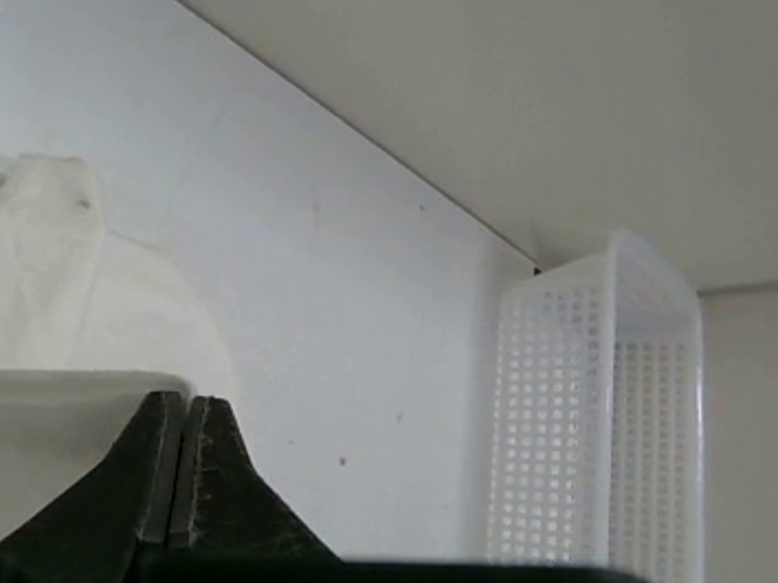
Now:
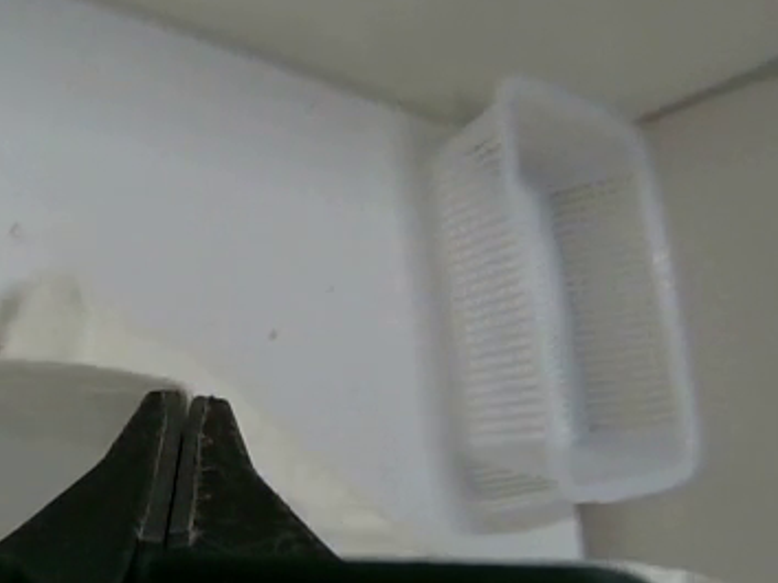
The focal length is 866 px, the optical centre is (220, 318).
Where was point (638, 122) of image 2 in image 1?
[699, 294]
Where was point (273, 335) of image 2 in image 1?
[348, 460]
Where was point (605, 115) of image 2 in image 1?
[678, 281]
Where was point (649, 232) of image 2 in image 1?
[696, 408]
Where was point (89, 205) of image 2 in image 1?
[207, 287]
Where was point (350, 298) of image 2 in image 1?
[420, 427]
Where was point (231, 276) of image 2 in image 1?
[323, 388]
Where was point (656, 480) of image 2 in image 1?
out of view
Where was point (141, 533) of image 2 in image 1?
on the gripper
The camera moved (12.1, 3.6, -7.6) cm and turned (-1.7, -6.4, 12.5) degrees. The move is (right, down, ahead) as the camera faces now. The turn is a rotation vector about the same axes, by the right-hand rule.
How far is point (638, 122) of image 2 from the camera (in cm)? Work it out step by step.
Match in image 1: (699, 294)
Lens distortion: small
With the camera's turn undone = (699, 294) rotated by (1.7, 6.4, -12.5) degrees = (814, 144)
Shift in x = 814 - 638 = 176 px
Pixels from centre = 814 - 220 = 594 px
Depth = (focal length · move right - pixels from centre · move ahead) / shift = (866 · 12.1 - 594 · (-7.6)) / 176 = (10478.6 - (-4514.4)) / 176 = 14993 / 176 = 85.2 cm
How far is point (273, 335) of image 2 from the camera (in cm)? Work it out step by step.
Match in image 1: (348, 460)
Lens distortion: small
With the camera's turn undone = (348, 460) rotated by (1.7, 6.4, -12.5) degrees = (473, 395)
Shift in x = 473 - 273 = 200 px
Pixels from centre = 473 - 220 = 253 px
Depth = (focal length · move right - pixels from centre · move ahead) / shift = (866 · 12.1 - 253 · (-7.6)) / 200 = (10478.6 - (-1922.8)) / 200 = 12401.4 / 200 = 62.0 cm
